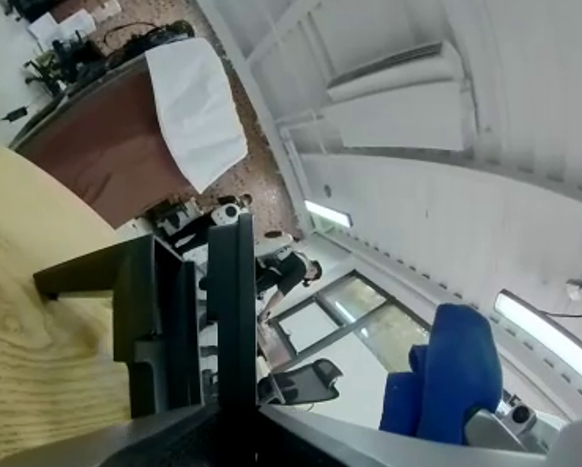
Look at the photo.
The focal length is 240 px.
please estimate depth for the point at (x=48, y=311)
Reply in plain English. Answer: Somewhere near 0.3 ft.
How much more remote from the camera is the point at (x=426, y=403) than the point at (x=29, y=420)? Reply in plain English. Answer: Around 0.2 ft deeper.
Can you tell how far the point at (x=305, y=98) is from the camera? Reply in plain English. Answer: 11.3 ft or so.
